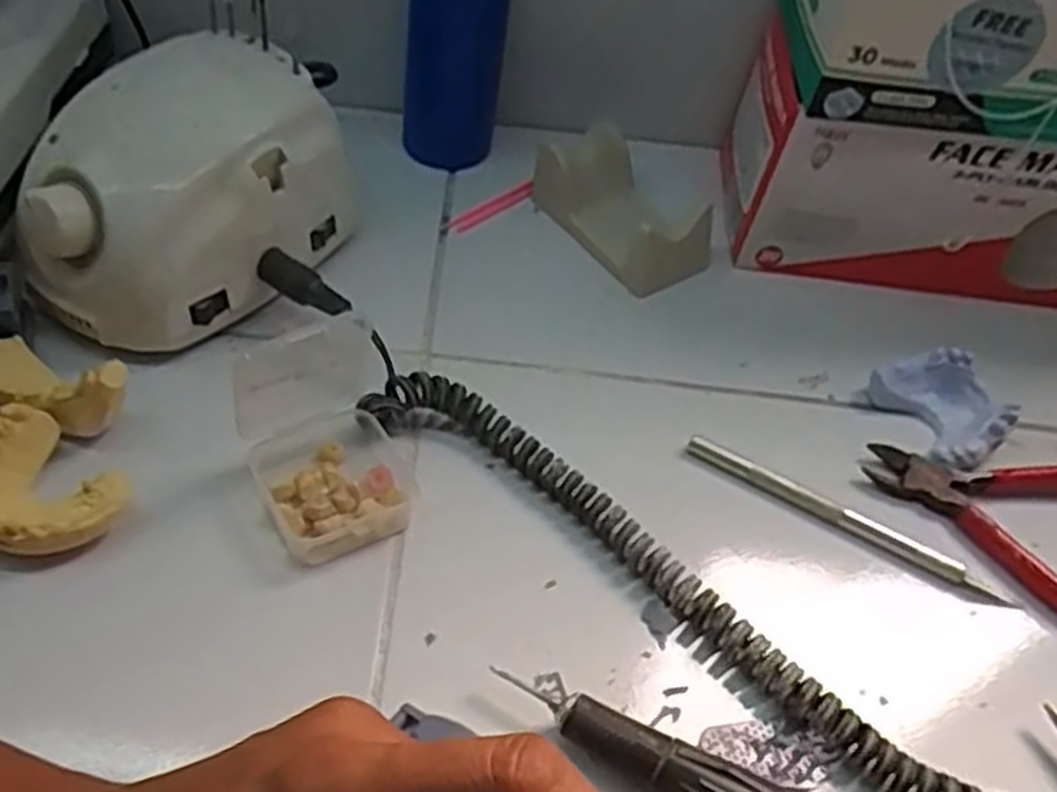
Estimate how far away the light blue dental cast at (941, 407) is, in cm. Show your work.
Opposite edges: (876, 368), (985, 464)
Real span ≈ 6.3 cm
Apparent span = √((985 - 876)² + (464 - 368)²) = 145 px
Focal length ≈ 930 px
Depth = focal length × real span / apparent span = 930 × 6.3 / 145 = 40.4 cm
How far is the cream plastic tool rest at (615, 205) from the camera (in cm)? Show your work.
Opposite edges: (552, 143), (696, 275)
Real span ≈ 10.2 cm
Apparent span = √((696 - 552)² + (275 - 143)²) = 195 px
Depth = focal length × real span / apparent span = 930 × 10.2 / 195 = 48.6 cm
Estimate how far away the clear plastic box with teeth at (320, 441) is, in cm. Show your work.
Opposite edges: (287, 333), (360, 549)
Real span ≈ 8.9 cm
Apparent span = √((360 - 287)² + (549 - 333)²) = 228 px
Depth = focal length × real span / apparent span = 930 × 8.9 / 228 = 36.3 cm
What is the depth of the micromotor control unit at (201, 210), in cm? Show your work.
Opposite edges: (33, 292), (326, 97)
Real span ≈ 15.9 cm
Apparent span = √((326 - 33)² + (292 - 97)²) = 352 px
Depth = focal length × real span / apparent span = 930 × 15.9 / 352 = 42.0 cm
